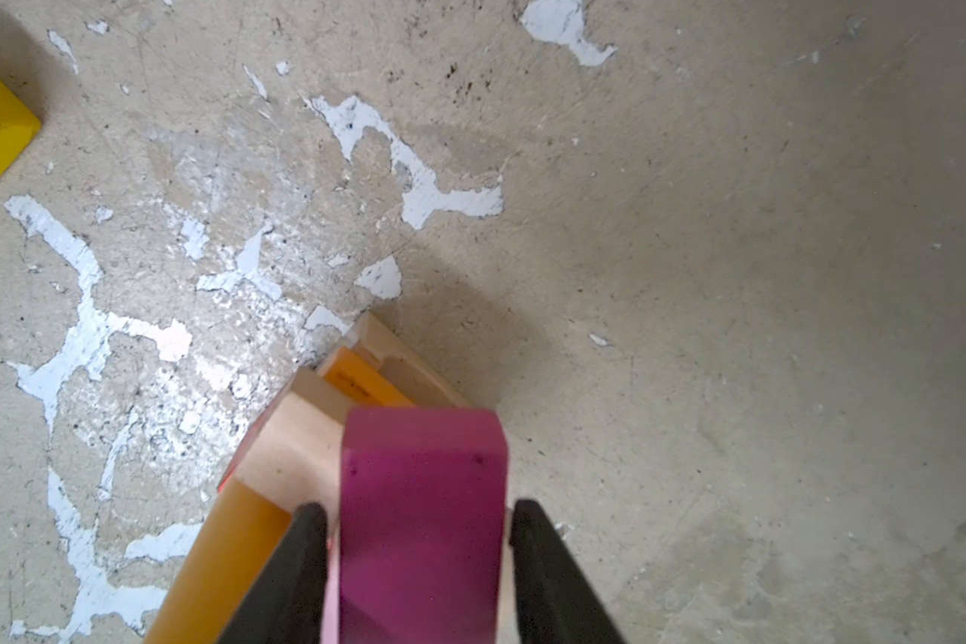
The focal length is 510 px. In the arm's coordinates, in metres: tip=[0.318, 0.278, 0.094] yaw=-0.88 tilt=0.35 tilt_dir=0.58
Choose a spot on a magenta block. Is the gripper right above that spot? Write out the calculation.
Magenta block: pixel (421, 540)
Where the gripper would land: (410, 536)
Error right in the image ≈ 0.002 m
Error up in the image ≈ 0.004 m
Image right, in the arm's axes = (cos(yaw), sin(yaw)) = (cos(-0.88), sin(-0.88)) = (0.637, -0.771)
Image up, in the arm's axes = (-sin(yaw), cos(yaw)) = (0.771, 0.637)
Move = error right · image right + error up · image up = 0.002 · (0.637, -0.771) + 0.004 · (0.771, 0.637) = (0.004, 0.001) m
Goal = tip + move = (0.318, 0.278) + (0.004, 0.001) = (0.322, 0.279) m
Length of the move = √(0.004² + 0.001²) = 0.004 m
Lined up (within 0.02 m)? 0.004 < 0.02, so yes
